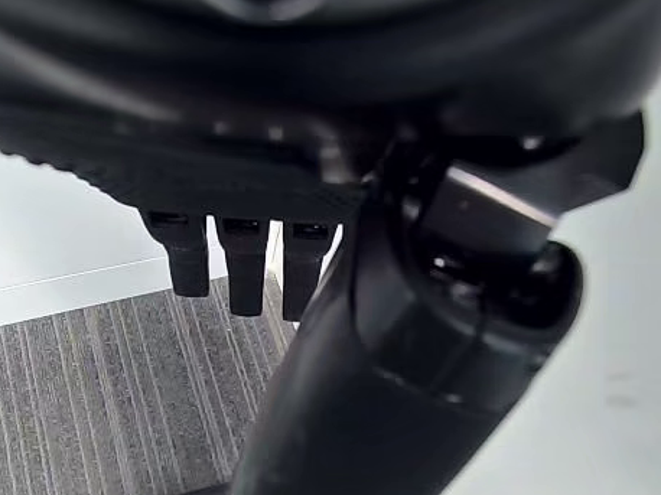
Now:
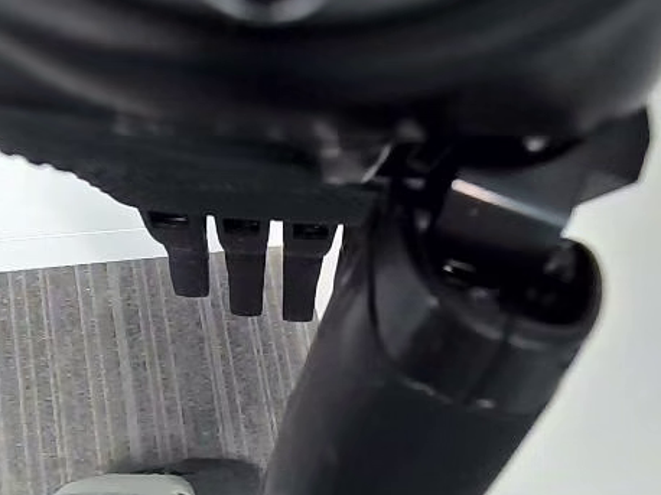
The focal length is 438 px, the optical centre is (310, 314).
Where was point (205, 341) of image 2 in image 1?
[188, 369]
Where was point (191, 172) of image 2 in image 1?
on the gripper
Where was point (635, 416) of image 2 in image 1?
hidden
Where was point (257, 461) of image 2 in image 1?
hidden
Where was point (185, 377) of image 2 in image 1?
[172, 407]
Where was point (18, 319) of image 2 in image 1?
out of view
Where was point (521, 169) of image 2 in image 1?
on the gripper
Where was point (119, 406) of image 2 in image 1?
[108, 445]
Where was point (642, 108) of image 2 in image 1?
on the gripper
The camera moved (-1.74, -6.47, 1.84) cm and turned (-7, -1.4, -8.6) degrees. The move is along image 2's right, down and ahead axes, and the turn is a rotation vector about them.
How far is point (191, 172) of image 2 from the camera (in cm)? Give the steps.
Same point in image 1: it moves with the camera, so can't triangulate
Depth ~ 6.5 cm
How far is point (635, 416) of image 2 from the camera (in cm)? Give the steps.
Same point in image 1: hidden, so can't triangulate
Depth ~ 15.6 cm
